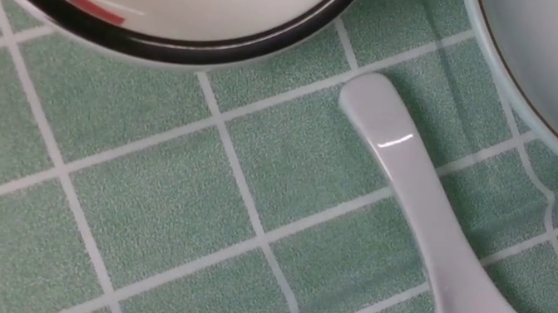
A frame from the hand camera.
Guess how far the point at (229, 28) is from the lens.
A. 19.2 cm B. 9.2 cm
A
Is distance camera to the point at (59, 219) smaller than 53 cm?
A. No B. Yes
B
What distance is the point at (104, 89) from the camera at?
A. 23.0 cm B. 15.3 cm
A
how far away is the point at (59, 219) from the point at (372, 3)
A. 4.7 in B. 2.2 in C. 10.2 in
A
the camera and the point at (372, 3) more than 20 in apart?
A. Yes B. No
B
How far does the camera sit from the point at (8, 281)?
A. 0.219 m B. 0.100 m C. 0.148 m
A
